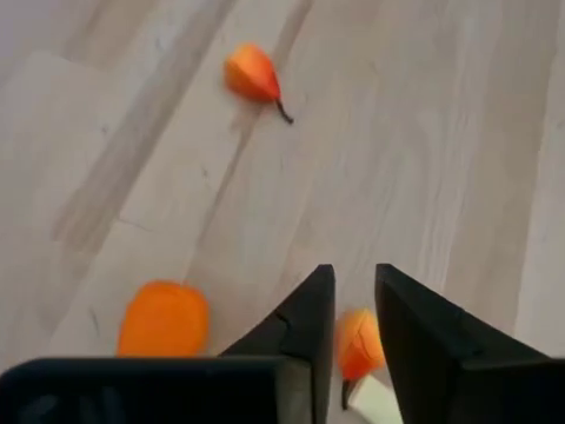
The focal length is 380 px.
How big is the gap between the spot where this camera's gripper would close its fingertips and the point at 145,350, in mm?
105

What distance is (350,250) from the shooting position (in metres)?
0.217

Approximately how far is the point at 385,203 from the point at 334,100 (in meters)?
0.076

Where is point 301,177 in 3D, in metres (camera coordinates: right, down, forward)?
(0.012, -0.021, 0.229)

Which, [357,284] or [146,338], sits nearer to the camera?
[146,338]

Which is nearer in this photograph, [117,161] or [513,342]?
[513,342]

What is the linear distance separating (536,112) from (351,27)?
0.484 ft

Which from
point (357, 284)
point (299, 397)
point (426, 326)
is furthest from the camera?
point (357, 284)

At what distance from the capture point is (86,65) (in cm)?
23.9

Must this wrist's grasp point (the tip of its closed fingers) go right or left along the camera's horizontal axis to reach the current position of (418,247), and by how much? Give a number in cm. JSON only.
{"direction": "right", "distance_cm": 6.1}

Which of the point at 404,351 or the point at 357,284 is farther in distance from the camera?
the point at 357,284

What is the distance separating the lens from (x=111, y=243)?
20.8 cm

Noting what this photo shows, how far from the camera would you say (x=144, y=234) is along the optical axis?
21.0cm

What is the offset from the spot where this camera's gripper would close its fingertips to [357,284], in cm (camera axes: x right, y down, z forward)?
(2.2, 2.2, 10.3)

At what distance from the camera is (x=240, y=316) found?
201 millimetres

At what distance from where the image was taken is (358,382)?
18.3 cm

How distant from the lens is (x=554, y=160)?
0.249 m

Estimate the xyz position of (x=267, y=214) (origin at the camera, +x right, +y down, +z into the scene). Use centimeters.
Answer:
(-0.8, 0.2, 22.0)

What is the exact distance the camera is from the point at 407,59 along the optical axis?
0.264 meters

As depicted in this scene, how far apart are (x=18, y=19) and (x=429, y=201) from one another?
10.81 inches

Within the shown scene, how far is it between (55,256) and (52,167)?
50 mm

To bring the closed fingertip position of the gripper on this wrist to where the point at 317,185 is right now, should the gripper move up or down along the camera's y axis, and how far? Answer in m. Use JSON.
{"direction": "up", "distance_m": 0.035}

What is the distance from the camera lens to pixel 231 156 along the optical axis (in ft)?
0.751

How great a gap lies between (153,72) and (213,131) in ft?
0.178

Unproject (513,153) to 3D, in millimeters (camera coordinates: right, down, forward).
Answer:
(159, -40, 247)

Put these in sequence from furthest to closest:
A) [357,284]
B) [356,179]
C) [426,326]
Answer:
1. [356,179]
2. [357,284]
3. [426,326]

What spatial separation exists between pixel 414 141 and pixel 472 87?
6.8 cm
